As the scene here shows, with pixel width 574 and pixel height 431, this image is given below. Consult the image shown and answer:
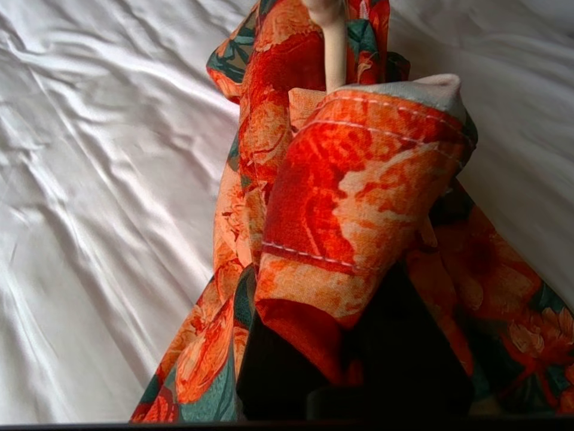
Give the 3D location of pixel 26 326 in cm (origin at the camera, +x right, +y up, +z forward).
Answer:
(-19.5, -8.3, 28.8)

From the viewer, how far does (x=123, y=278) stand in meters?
0.309

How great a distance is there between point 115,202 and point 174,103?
0.397 feet

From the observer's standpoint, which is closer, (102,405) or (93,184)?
(102,405)

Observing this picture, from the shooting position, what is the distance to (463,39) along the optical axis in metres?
0.457

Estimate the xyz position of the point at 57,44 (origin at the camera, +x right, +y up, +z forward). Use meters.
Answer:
(-0.251, 0.186, 0.424)

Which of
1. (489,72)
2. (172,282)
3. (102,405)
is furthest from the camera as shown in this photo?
(489,72)

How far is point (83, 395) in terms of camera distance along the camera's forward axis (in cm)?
26.5

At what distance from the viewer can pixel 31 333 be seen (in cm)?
28.5

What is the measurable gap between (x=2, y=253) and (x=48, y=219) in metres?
0.043

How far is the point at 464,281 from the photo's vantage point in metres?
0.310

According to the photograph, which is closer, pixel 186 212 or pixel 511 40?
pixel 186 212

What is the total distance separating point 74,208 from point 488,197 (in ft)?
1.223

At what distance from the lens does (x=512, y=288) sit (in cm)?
31.0

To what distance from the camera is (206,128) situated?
1.254 feet

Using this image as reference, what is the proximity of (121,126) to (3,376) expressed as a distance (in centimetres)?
22.9

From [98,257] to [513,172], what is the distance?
0.384m

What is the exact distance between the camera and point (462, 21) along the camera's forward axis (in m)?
0.473

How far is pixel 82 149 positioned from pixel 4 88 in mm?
119

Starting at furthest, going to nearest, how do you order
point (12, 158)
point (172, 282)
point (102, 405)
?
1. point (12, 158)
2. point (172, 282)
3. point (102, 405)

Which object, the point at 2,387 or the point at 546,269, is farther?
the point at 546,269

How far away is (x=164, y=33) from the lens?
17.23 inches

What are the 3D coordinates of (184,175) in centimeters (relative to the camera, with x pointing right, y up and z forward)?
(-9.4, 3.6, 35.6)
